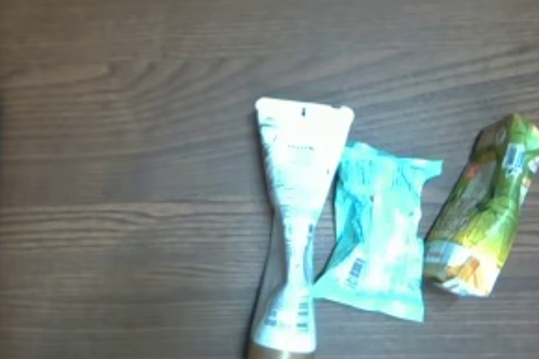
- what depth is the yellow-green packet at
- I'd estimate 16.7 inches.
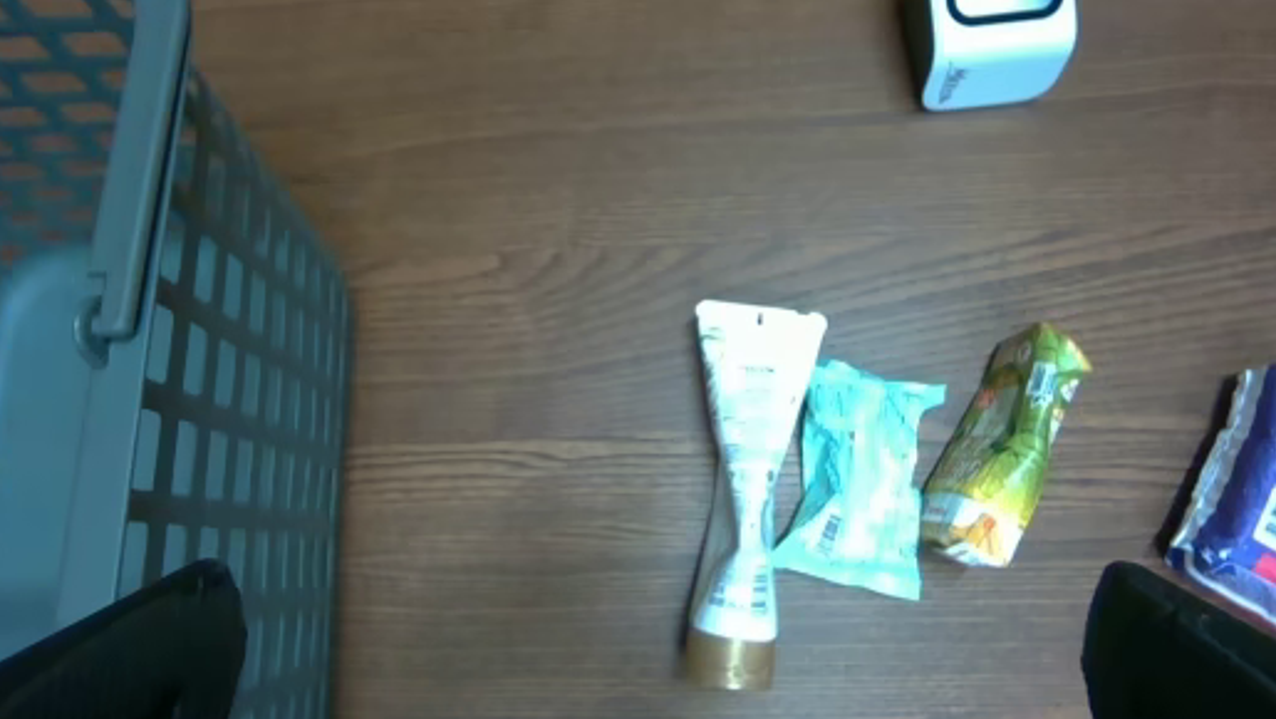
- what depth is the yellow-green packet @ 984,482 at
- I'd estimate 16.7 inches.
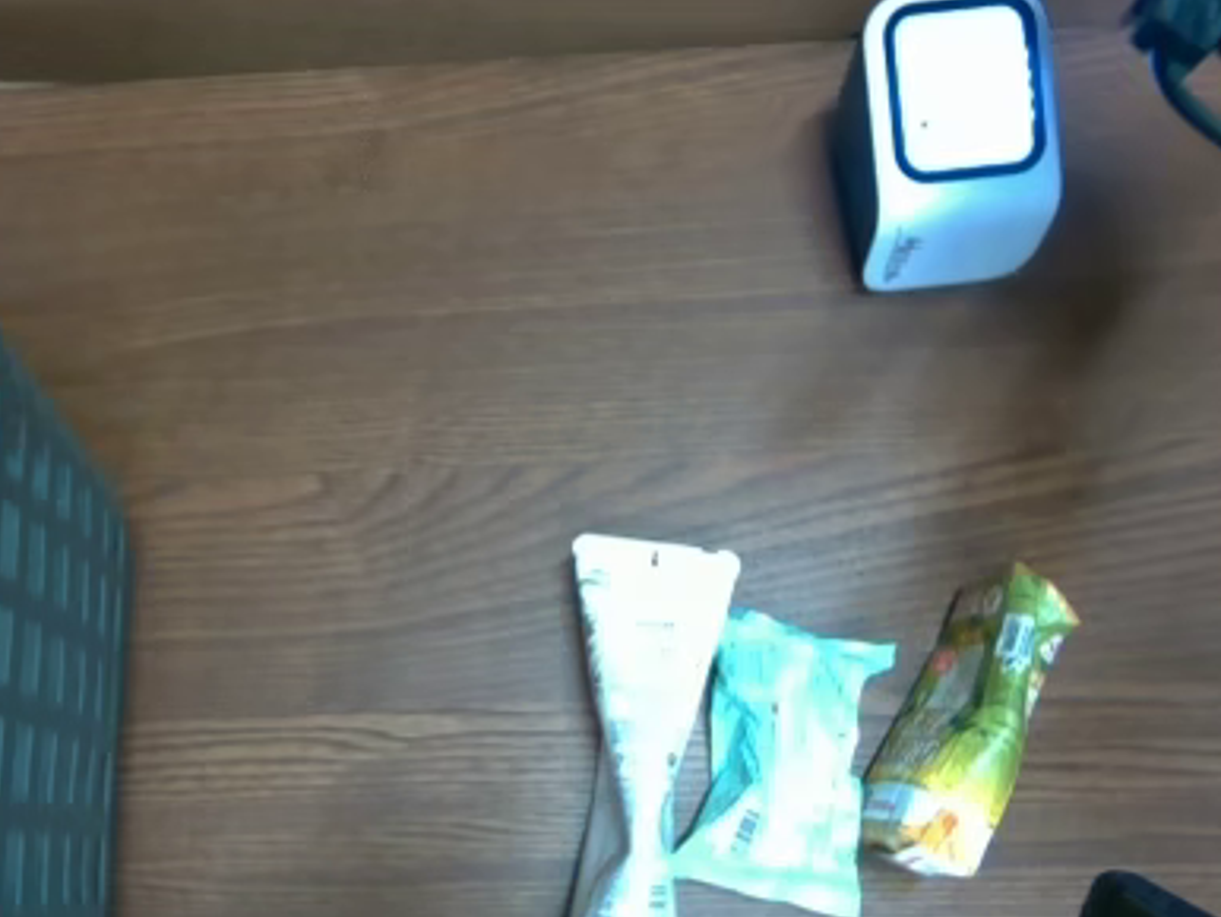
- what depth is the yellow-green packet @ 947,757 at
- I'd estimate 16.7 inches.
